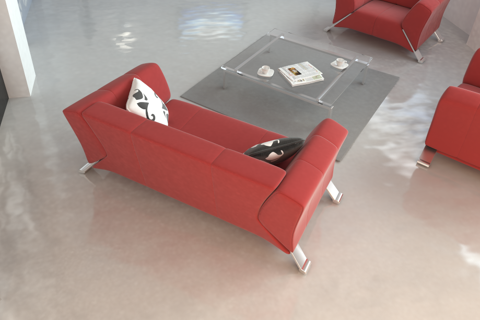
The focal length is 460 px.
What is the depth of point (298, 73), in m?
4.449
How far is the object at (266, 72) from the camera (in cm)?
444.8
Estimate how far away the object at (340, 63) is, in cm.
461.8
